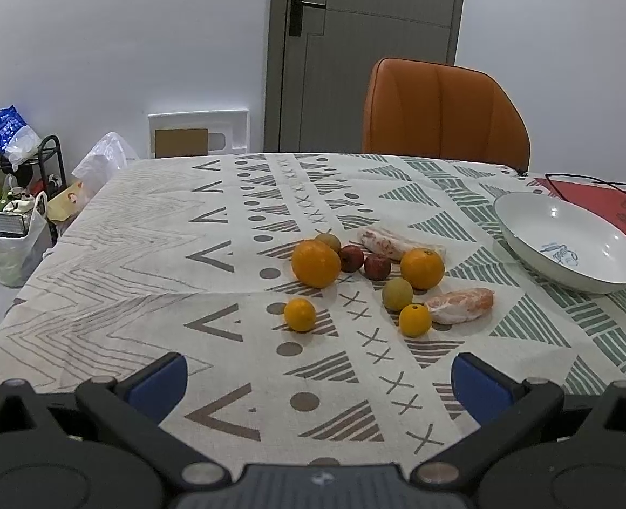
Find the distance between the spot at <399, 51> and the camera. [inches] 64.9in.
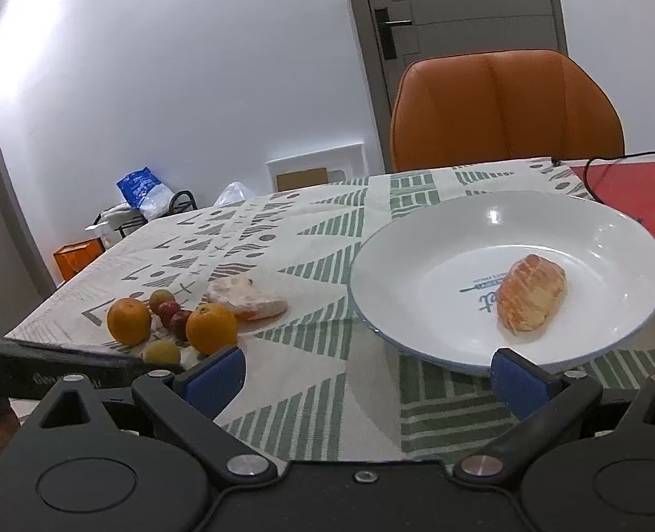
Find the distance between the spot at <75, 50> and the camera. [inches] 66.7in.
